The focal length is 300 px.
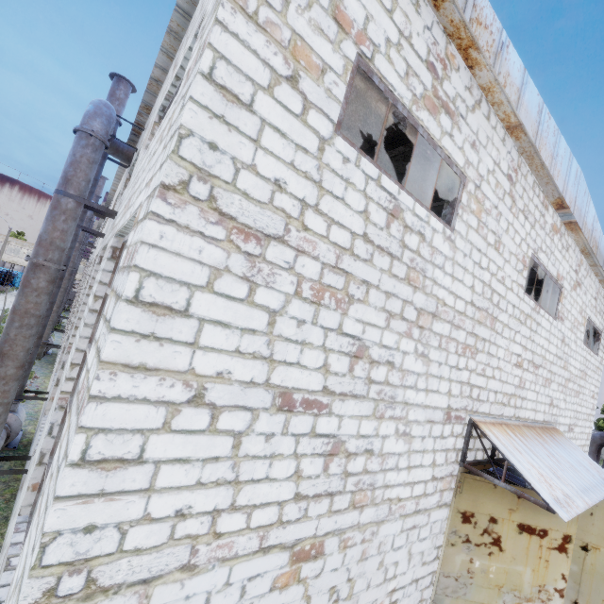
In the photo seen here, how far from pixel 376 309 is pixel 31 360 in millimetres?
11558

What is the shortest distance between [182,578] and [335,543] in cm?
208

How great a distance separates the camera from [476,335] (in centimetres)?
595

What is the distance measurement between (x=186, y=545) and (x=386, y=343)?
322 cm

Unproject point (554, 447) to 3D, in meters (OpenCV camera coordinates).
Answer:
(6.29, 3.63, 7.52)

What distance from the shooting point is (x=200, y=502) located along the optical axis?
2.88 metres

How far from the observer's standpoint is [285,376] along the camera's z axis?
3336 millimetres

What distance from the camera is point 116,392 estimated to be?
7.84 feet

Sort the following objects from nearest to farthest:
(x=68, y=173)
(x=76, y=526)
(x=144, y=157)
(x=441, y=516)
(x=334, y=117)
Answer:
(x=76, y=526) → (x=334, y=117) → (x=144, y=157) → (x=441, y=516) → (x=68, y=173)

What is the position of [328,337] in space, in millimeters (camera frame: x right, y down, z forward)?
(327, 430, 3666)

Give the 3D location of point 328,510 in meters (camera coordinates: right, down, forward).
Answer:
(0.35, 2.70, 3.92)

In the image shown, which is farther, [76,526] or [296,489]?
[296,489]

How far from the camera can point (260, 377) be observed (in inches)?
124

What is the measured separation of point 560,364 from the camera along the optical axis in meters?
9.49

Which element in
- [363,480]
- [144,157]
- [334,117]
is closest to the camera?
[334,117]

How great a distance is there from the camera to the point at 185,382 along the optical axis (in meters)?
2.70

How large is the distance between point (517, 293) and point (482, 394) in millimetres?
2524

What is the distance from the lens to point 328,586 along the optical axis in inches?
159

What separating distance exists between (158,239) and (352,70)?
10.00ft

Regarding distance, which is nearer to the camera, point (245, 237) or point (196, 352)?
point (196, 352)

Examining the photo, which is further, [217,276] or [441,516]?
[441,516]

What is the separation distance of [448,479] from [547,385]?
5.54 meters

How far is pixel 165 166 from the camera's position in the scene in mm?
2484
